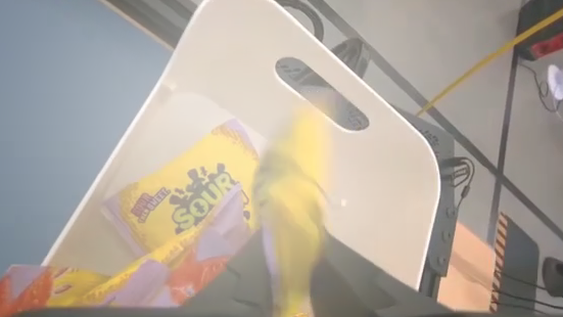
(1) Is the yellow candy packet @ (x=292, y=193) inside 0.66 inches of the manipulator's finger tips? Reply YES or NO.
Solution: NO
